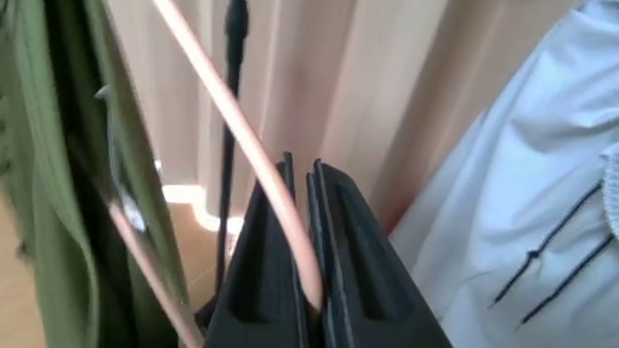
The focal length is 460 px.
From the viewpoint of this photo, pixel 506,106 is five hundred forty millimetres away.
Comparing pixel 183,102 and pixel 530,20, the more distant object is pixel 183,102.
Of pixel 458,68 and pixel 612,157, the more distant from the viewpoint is pixel 458,68.
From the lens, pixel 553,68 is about four hundred seventy-five millimetres away.
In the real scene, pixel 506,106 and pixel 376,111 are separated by two hundred fourteen millimetres, point to point.
